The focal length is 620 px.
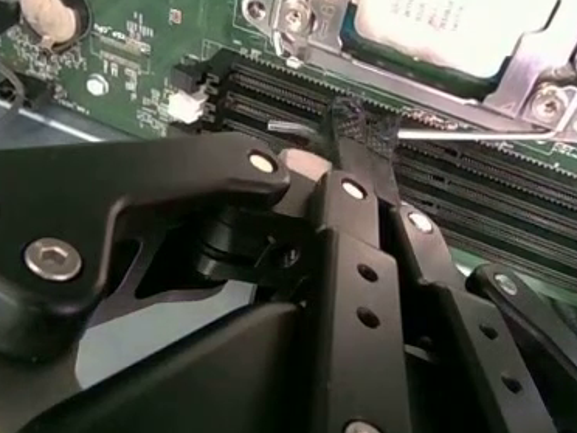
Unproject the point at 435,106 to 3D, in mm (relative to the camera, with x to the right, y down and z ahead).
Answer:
(41, -31, 171)

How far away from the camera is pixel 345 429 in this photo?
66 mm

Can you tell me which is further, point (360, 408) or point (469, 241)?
point (469, 241)

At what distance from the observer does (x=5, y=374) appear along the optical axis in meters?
0.068

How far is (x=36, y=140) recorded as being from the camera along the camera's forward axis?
213mm

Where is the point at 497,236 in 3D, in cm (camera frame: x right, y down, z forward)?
(6.5, 0.6, 19.0)

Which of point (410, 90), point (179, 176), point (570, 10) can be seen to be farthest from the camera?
point (410, 90)

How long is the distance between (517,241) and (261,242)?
0.345ft

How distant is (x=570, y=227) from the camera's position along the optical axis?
178mm

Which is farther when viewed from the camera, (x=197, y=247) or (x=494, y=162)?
(x=494, y=162)

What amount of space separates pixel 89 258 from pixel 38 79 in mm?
165

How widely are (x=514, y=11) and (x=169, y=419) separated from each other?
0.396 ft

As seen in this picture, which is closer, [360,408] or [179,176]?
[360,408]

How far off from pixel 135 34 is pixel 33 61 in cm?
4.7

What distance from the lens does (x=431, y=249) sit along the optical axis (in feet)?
0.396

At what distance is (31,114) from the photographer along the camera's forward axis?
0.219 meters

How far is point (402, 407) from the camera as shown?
7.1 centimetres

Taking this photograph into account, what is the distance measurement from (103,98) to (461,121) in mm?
122

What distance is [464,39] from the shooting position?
0.147 meters

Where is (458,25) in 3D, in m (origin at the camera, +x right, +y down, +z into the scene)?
(0.041, -0.046, 0.146)

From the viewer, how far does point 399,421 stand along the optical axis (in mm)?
69

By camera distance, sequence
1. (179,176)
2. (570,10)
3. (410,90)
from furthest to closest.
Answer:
(410,90) > (570,10) > (179,176)

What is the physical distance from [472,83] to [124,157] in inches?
3.85
